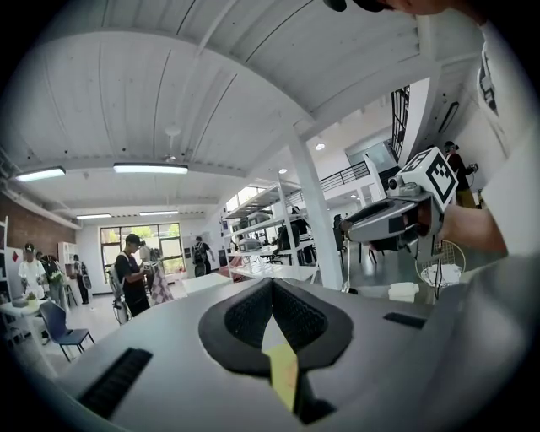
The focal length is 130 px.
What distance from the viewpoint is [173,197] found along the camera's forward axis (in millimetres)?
3297

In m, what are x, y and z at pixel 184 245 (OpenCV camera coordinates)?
(-3.532, 1.245, 4.506)

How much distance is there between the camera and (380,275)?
1.474m

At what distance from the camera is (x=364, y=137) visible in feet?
19.344

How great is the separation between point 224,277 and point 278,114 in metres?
2.604

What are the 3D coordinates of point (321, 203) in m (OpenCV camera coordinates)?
(0.714, -0.165, 1.728)

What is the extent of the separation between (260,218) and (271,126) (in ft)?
5.095

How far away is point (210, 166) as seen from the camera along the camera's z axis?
243.2 centimetres

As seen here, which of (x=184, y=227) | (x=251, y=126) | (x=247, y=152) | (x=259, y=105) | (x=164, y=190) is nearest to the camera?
(x=259, y=105)

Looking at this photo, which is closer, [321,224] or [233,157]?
[321,224]

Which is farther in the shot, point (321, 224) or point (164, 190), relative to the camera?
point (164, 190)

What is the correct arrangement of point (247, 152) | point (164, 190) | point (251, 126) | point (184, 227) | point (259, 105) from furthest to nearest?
point (184, 227)
point (164, 190)
point (247, 152)
point (251, 126)
point (259, 105)

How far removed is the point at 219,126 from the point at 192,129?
40.4cm

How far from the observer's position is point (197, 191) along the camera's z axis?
3394mm

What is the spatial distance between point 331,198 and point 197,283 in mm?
7768

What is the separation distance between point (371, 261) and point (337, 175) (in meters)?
6.342

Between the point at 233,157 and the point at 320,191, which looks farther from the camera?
the point at 233,157

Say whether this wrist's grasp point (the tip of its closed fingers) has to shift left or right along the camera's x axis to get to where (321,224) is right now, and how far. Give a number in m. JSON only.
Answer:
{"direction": "right", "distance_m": 0.667}

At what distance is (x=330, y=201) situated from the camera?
7.826m

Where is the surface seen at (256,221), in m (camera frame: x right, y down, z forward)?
(-0.254, 0.107, 2.200)

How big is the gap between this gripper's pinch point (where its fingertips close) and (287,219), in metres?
1.404

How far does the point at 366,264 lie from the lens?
2.055 meters

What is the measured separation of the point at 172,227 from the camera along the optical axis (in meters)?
4.447

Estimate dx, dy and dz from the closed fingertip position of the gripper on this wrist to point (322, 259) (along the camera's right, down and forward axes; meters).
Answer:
(0.708, 0.565, 1.547)

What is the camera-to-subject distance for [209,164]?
2.411 meters

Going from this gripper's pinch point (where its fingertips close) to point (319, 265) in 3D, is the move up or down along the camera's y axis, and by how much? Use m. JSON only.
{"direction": "down", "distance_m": 0.666}

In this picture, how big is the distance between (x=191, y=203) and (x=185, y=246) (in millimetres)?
2089
